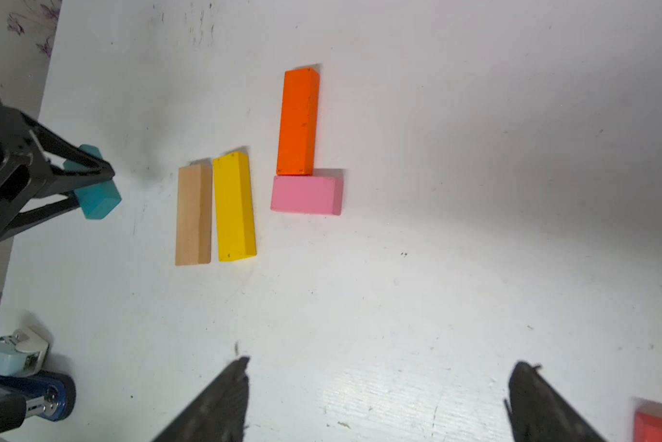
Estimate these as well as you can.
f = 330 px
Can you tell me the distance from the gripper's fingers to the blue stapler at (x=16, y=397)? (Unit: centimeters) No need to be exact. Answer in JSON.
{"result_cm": 42}
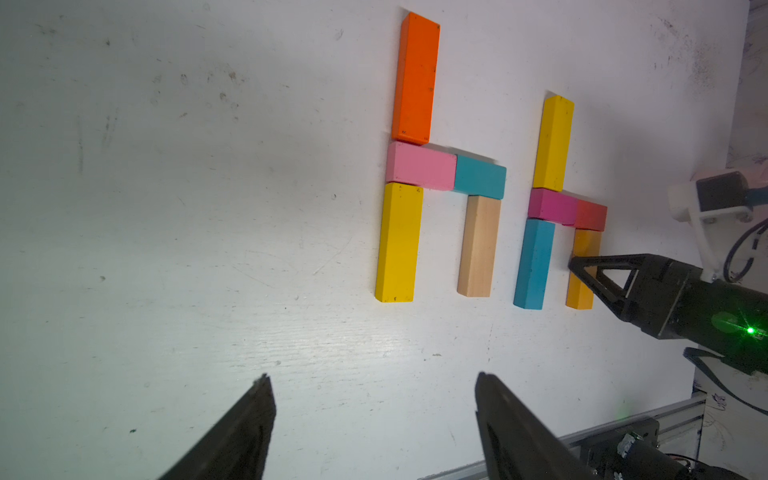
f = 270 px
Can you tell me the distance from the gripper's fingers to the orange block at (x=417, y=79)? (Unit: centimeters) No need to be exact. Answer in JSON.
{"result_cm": 20}
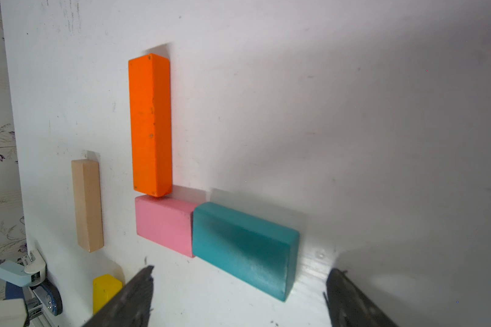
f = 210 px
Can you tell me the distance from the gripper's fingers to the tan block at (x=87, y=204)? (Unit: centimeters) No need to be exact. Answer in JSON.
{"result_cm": 18}
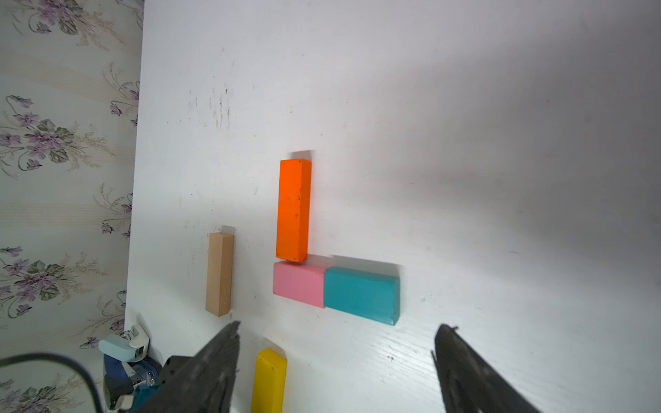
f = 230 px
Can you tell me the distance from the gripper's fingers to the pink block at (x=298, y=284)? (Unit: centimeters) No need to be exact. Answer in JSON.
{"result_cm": 11}
